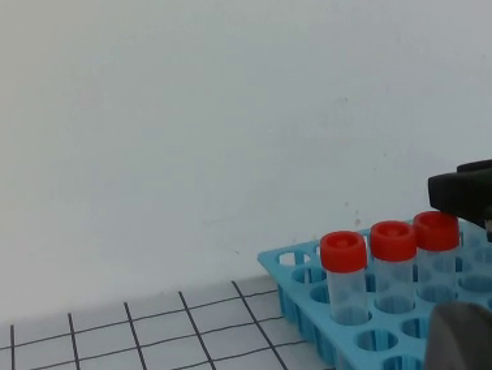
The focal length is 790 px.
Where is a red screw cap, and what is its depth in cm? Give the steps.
Pixel: (341, 246)
Opposite edges: (320, 252), (365, 252)
Span in pixels = 365 − 320 = 45 px
Actual span ≈ 2.8 cm
Distance = focal length × actual span ÷ span in pixels = 790 × 2.8 ÷ 45 = 49.2 cm
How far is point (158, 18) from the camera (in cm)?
60.5
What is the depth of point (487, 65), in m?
0.679
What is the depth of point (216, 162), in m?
0.646
